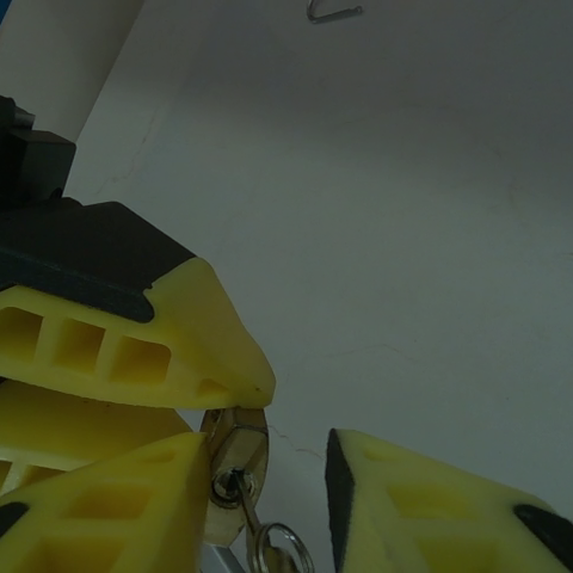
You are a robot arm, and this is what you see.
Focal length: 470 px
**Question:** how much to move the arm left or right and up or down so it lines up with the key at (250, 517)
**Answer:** 0.4 cm left, then 1.0 cm down

